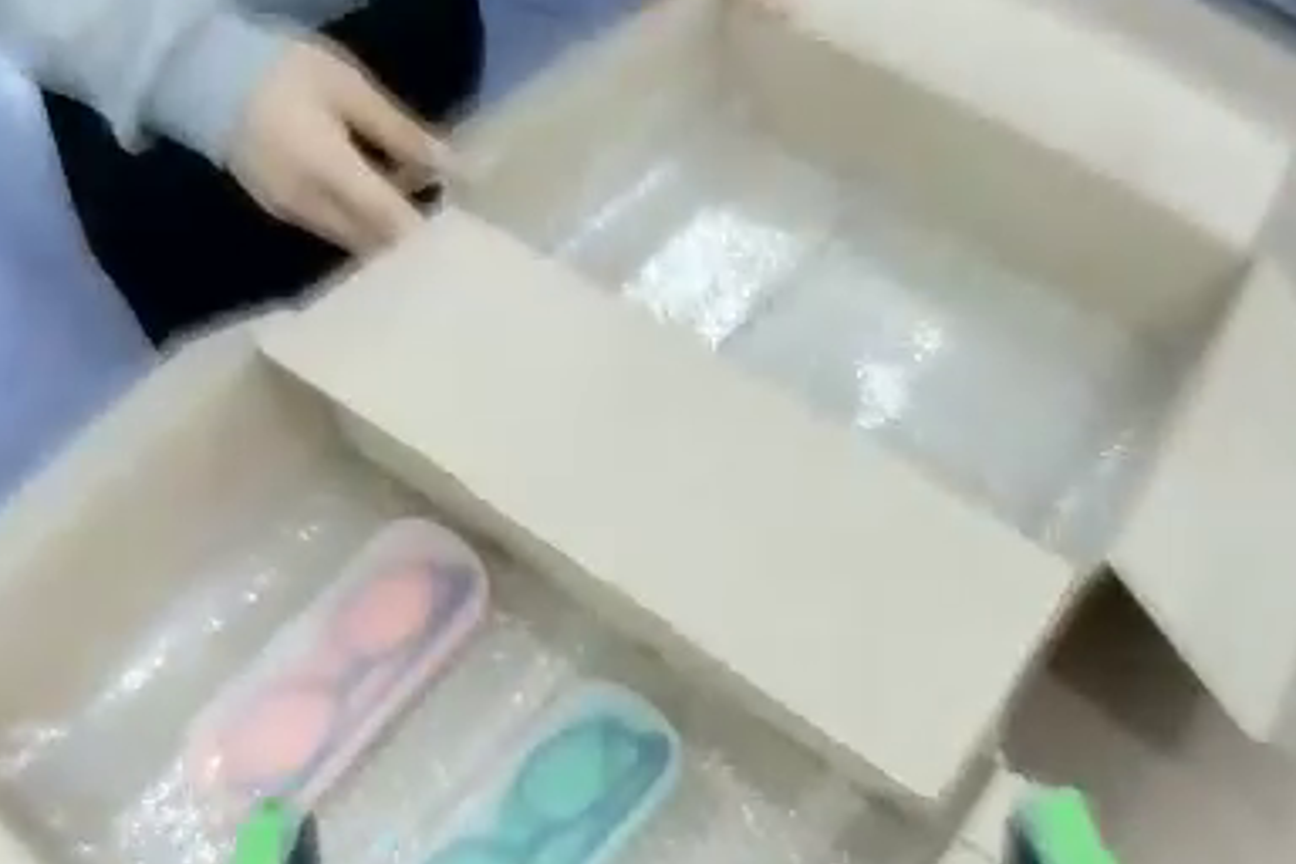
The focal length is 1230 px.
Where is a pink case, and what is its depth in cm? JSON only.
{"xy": [335, 656], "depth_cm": 56.0}
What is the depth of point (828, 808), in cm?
52.6
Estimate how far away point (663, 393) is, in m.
0.54
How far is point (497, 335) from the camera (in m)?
0.57
